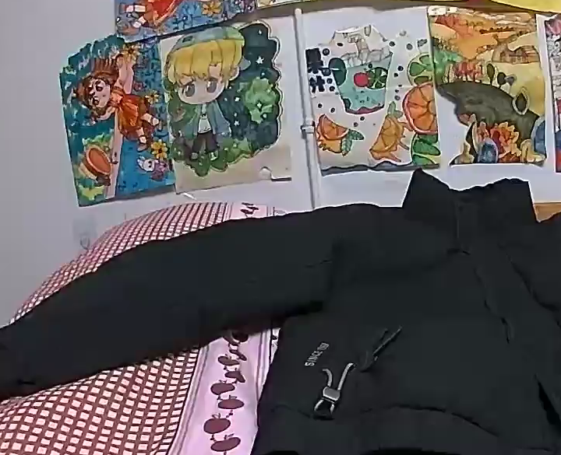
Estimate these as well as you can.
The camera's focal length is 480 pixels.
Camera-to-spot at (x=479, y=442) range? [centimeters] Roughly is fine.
The depth is 23 centimetres.
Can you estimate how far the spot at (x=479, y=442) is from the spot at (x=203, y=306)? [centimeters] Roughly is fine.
Somewhere around 30 centimetres.
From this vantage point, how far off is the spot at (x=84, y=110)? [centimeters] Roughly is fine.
The spot at (x=84, y=110) sits about 104 centimetres away.
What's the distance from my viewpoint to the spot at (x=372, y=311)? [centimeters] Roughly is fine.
Its depth is about 49 centimetres.
